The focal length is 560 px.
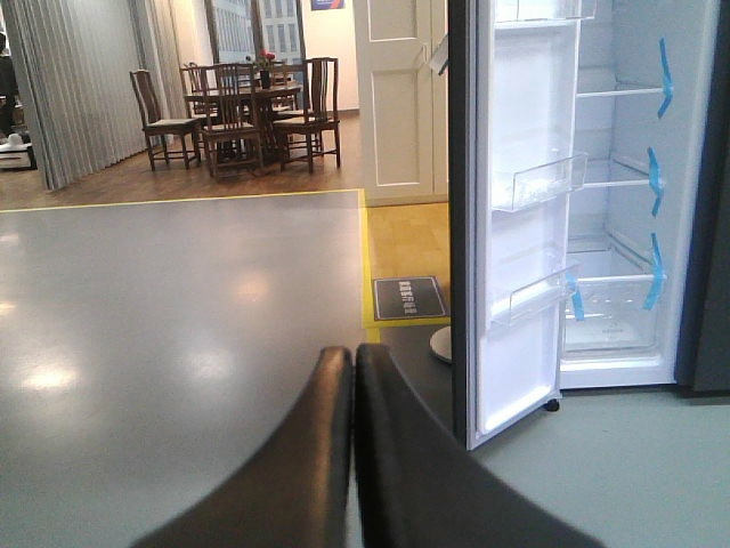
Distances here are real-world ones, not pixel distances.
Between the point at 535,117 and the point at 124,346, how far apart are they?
1.74m

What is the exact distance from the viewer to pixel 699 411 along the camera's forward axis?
1559mm

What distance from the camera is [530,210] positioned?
131.9cm

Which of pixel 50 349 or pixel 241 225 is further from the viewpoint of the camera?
pixel 241 225

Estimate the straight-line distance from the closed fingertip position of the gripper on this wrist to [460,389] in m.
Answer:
1.31

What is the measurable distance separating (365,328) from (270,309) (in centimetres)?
46.4

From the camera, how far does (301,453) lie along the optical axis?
3.04 inches

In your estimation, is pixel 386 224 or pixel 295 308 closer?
pixel 295 308

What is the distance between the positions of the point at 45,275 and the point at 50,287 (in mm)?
212

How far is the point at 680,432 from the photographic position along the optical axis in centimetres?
148.7

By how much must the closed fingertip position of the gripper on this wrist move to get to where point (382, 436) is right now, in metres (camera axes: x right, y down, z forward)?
(0.004, -0.003, -0.038)

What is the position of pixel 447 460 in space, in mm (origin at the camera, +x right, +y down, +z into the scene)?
(13, 29, 77)

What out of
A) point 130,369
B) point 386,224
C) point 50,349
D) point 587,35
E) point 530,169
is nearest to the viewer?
point 530,169

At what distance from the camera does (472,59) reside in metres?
1.12

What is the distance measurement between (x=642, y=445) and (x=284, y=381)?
105.3cm

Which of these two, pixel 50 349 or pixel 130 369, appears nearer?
pixel 130 369

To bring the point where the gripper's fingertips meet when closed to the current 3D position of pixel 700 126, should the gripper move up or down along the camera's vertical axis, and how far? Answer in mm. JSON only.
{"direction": "up", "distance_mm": 340}

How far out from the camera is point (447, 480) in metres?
0.07

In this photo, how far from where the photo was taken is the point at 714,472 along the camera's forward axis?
52.88 inches

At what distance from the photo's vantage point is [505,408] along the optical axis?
4.830 ft

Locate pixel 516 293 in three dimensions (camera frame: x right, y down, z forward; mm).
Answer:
(394, 107, 1355)

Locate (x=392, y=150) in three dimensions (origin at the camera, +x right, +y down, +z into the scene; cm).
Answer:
(29.2, -70.7, 400.3)

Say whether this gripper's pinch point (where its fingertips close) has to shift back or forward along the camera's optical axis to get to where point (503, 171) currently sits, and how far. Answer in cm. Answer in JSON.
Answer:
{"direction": "forward", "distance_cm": 111.9}

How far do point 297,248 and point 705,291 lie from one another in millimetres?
2093

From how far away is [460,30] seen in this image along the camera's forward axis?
1.11 meters

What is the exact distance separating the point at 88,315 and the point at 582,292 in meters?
2.04

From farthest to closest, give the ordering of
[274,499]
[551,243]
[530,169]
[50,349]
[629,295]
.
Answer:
[50,349], [629,295], [551,243], [530,169], [274,499]
